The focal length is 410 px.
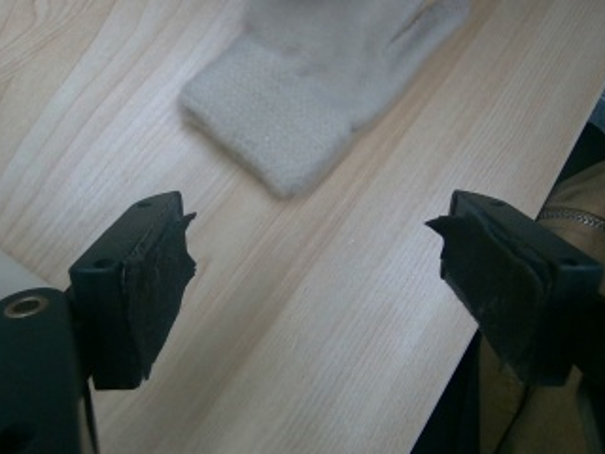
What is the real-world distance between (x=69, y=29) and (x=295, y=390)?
21.5 cm

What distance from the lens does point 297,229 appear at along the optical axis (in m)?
0.202

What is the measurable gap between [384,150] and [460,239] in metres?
0.129

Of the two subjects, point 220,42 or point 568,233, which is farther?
point 568,233

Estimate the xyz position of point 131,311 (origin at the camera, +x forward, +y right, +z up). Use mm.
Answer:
(71, -30, -15)

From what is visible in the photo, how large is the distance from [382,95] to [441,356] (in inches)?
5.38

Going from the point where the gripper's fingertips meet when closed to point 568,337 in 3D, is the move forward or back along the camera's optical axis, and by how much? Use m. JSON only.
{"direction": "back", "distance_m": 0.034}

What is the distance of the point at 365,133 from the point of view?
0.221 meters

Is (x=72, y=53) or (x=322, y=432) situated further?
(x=72, y=53)

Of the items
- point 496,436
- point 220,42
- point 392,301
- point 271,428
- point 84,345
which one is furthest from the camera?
point 496,436

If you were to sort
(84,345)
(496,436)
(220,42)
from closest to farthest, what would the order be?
(84,345)
(220,42)
(496,436)

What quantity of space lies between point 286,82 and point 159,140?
69 mm

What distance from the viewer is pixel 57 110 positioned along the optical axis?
19.8cm

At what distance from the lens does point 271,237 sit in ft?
0.652

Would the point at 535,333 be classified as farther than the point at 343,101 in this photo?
No

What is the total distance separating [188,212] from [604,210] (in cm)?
23.8

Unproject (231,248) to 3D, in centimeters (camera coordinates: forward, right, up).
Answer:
(19.4, -3.4, -1.0)

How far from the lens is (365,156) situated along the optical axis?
21.8 centimetres

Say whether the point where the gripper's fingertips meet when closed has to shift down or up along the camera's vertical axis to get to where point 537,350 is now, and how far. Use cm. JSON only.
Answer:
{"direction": "down", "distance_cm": 2.7}

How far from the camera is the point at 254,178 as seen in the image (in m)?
0.205

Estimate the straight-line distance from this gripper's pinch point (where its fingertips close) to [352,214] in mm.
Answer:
103

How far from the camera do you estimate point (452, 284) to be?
10.3cm

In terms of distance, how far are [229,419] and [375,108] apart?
0.167 metres

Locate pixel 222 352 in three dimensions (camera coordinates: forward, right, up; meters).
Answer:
(0.182, -0.036, -0.056)

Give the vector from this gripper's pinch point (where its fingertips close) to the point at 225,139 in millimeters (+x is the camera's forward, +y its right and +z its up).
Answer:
(86, -38, 37)

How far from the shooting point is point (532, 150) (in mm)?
235

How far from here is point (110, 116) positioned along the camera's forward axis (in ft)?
0.660
